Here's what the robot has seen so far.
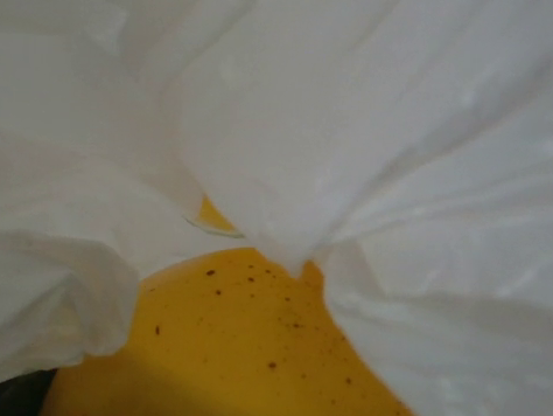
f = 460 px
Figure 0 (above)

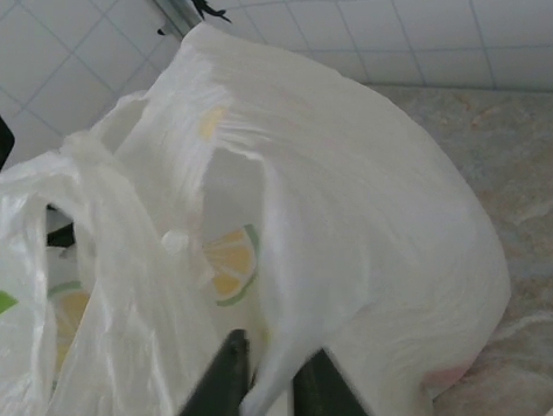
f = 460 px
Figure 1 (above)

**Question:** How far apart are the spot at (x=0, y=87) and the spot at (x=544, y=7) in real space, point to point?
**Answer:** About 57.7 centimeters.

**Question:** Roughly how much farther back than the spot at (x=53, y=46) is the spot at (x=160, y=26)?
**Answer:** Roughly 9.6 centimeters farther from the camera.

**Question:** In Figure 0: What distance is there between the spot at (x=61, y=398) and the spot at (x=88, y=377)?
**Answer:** It comes to 0.6 centimeters.

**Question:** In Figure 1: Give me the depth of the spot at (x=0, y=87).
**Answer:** Depth: 53.0 centimeters.

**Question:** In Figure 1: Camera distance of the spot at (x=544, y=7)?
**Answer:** Its depth is about 37.2 centimeters.

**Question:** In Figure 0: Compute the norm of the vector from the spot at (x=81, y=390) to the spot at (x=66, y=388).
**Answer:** roughly 0.4 centimeters

